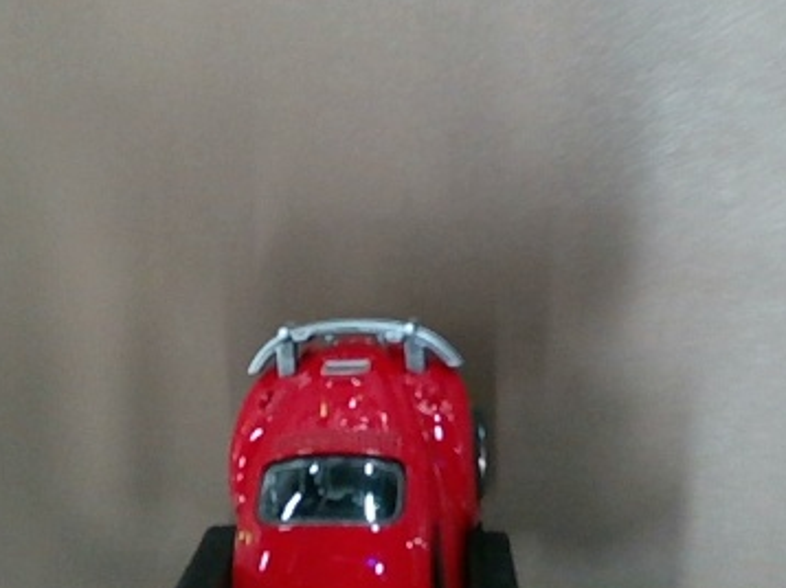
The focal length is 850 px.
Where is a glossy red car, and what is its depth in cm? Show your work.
Position in the image: (356, 439)
Opposite edges: (236, 558), (464, 558)
Size in the image = 464 - 236 = 228 px
True size ~ 3.8 cm
Distance = focal length * true size / size in the image = 850 * 3.8 / 228 = 14.2 cm
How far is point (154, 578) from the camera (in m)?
0.182
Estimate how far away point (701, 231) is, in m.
0.159
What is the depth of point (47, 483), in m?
0.183
